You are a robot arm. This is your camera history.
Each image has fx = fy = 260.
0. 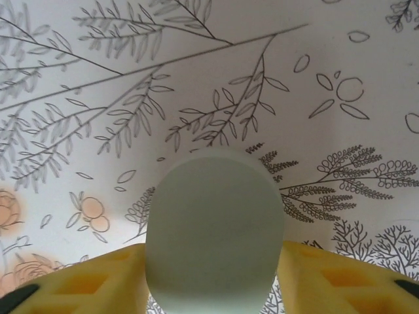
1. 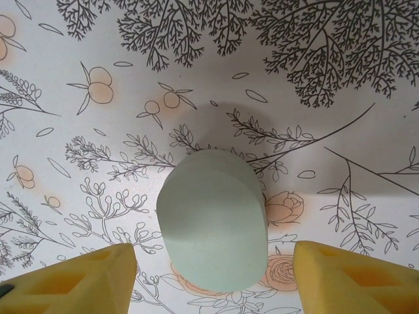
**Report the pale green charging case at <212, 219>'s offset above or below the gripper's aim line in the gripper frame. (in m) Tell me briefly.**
0.014 m up in the tool frame.

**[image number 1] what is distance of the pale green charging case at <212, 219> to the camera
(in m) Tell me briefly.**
Roughly 0.089 m from the viewpoint.

